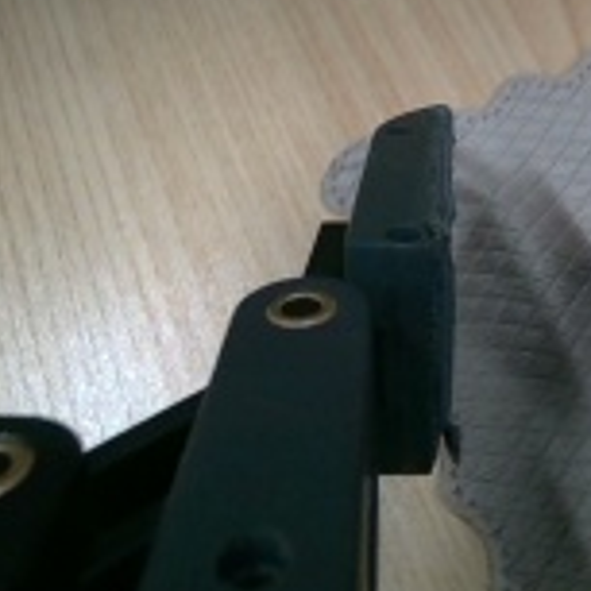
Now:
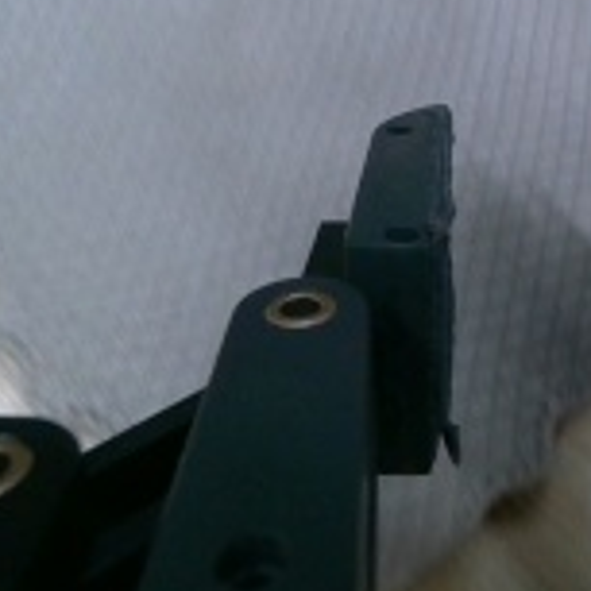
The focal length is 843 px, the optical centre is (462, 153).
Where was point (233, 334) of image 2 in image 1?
on the gripper
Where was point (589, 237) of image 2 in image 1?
moved
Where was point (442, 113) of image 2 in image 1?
on the gripper
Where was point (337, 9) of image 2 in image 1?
out of view
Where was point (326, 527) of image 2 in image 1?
on the gripper
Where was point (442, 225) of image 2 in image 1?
on the gripper
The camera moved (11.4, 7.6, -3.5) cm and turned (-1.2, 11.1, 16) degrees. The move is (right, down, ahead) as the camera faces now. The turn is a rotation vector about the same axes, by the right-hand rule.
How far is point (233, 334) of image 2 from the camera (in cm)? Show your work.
In image 1: it moves with the camera, so can't triangulate
Depth by eye ≈ 6.5 cm
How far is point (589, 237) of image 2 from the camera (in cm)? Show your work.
In image 1: it moved, so can't triangulate
Depth by eye ≈ 11.5 cm
